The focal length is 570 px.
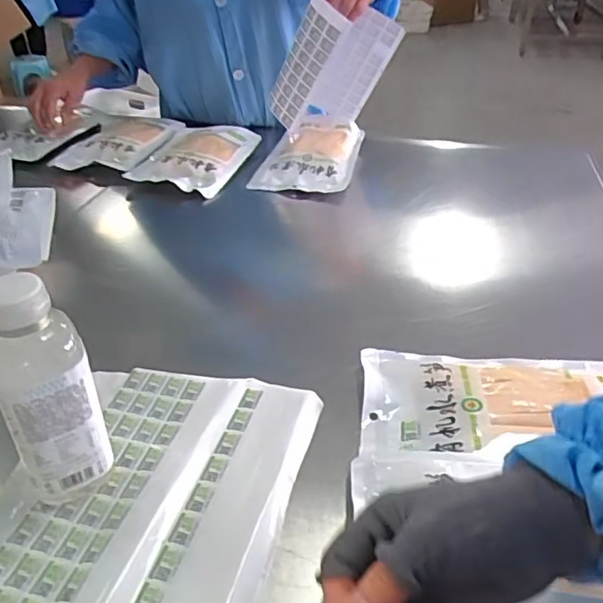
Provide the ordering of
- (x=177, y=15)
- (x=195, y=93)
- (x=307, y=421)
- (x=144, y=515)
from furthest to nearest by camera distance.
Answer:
(x=195, y=93) → (x=177, y=15) → (x=307, y=421) → (x=144, y=515)

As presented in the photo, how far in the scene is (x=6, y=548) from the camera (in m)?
0.413

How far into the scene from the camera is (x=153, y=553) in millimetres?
402

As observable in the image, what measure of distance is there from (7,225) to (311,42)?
0.529 metres

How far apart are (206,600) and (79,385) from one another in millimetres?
167

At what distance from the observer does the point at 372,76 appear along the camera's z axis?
101.5 cm

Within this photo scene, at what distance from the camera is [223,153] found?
1005 millimetres

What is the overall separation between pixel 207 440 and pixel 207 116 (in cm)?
84.7

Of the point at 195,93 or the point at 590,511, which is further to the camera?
the point at 195,93

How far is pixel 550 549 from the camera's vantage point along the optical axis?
279mm

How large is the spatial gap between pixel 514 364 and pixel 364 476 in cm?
19.6

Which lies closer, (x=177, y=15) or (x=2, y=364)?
(x=2, y=364)

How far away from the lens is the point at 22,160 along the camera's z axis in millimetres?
1006

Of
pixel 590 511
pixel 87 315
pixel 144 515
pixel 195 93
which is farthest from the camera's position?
pixel 87 315

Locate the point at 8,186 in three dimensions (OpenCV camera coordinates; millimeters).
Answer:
(-374, -147, 733)

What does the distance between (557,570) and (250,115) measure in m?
1.051

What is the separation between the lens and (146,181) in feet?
3.022

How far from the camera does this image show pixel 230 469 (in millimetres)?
465

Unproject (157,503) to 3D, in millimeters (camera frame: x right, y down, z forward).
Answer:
(-110, 154, 438)

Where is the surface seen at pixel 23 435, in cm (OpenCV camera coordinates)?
(-19.1, 9.2, 39.4)

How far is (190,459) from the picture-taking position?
473 millimetres

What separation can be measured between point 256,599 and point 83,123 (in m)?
0.992

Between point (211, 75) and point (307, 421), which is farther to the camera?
point (211, 75)
